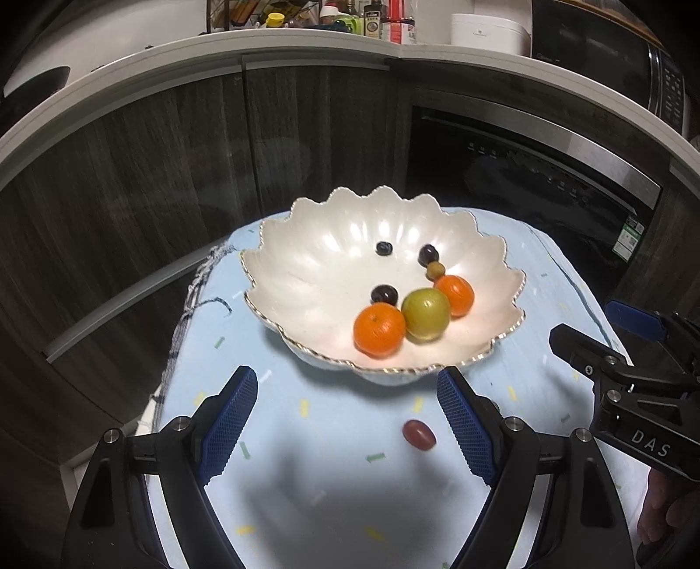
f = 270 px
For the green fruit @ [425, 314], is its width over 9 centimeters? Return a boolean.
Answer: False
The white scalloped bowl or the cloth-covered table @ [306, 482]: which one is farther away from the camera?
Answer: white scalloped bowl
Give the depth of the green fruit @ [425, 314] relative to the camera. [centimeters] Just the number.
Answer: 22.7
